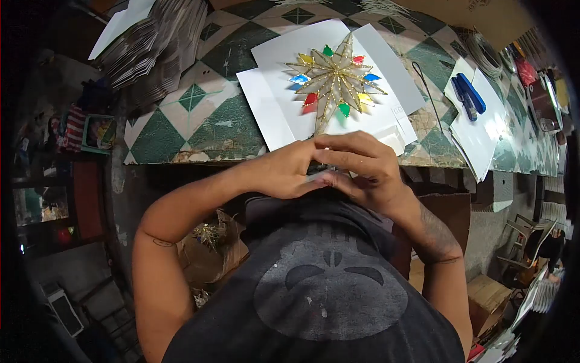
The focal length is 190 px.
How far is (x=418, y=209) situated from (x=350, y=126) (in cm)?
19.5

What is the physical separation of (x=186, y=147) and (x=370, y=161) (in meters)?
0.381

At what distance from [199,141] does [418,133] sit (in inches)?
18.66

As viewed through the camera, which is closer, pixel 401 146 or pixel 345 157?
pixel 345 157

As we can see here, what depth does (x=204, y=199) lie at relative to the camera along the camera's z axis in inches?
9.61

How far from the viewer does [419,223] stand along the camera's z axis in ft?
0.808

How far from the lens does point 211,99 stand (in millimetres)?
364

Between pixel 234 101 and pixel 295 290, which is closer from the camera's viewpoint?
pixel 295 290

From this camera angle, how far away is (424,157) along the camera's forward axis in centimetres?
32.3

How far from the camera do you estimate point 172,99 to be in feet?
1.245

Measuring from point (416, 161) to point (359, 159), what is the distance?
0.213 m

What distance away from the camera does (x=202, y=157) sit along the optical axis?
368 millimetres

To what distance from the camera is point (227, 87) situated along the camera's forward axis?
0.360 meters

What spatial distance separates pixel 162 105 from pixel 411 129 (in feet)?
2.014

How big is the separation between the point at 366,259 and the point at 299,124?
281mm

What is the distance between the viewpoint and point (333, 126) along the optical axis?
339 millimetres

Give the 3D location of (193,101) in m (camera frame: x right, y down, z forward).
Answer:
(-0.243, -0.182, 0.371)

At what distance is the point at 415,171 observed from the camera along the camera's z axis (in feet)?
3.357

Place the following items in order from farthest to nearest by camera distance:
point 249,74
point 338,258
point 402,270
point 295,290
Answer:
point 402,270, point 249,74, point 338,258, point 295,290

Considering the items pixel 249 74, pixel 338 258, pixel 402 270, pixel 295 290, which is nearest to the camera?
pixel 295 290

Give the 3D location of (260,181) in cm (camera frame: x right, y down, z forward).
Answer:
(-4.5, 0.6, 24.2)

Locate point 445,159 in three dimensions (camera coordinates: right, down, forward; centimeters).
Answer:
(33.6, -4.0, 31.2)
